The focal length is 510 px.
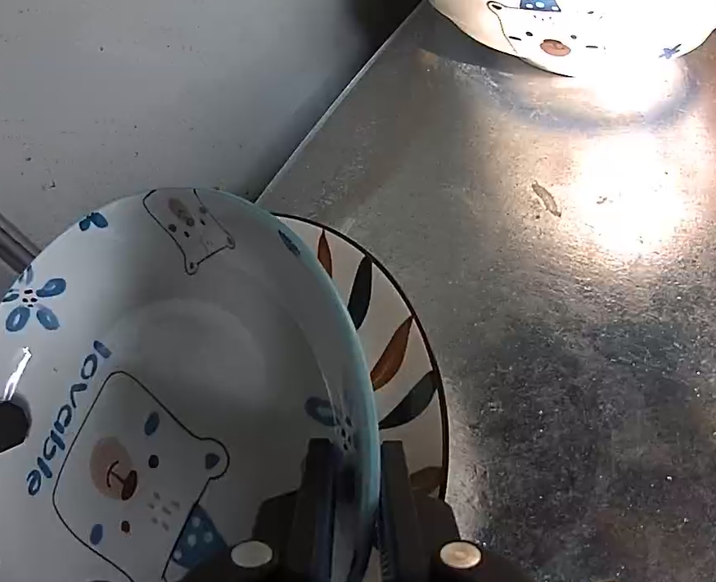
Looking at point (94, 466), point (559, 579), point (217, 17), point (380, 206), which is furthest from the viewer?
point (217, 17)

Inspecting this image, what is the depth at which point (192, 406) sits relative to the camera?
15.4 centimetres

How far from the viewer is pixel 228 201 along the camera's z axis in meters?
0.148

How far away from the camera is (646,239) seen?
172 mm

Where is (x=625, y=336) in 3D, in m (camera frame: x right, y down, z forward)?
(0.092, 0.014, 0.155)

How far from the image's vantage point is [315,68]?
0.333 m

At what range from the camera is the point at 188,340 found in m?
0.163

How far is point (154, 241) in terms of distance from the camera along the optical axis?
0.167m

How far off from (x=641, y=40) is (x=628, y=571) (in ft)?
0.660

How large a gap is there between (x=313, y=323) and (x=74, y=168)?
0.553 feet

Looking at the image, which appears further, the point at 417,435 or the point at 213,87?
the point at 213,87

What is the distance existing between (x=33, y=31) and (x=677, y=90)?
1.033 feet

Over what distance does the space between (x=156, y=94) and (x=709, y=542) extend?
1.014 ft

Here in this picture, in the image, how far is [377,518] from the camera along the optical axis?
9.3 centimetres

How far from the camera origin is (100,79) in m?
0.212

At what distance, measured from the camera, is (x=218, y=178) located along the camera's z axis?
0.967 feet

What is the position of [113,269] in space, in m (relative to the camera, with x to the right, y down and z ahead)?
(-0.092, -0.009, 0.174)

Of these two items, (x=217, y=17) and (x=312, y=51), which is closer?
(x=217, y=17)

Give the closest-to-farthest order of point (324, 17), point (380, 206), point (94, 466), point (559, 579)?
point (559, 579) → point (94, 466) → point (380, 206) → point (324, 17)

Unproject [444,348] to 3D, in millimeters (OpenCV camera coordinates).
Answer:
(31, 20, 176)

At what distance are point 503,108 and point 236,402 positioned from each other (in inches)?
7.46

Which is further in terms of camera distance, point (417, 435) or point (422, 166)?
point (422, 166)

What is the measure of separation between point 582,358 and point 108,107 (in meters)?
0.241
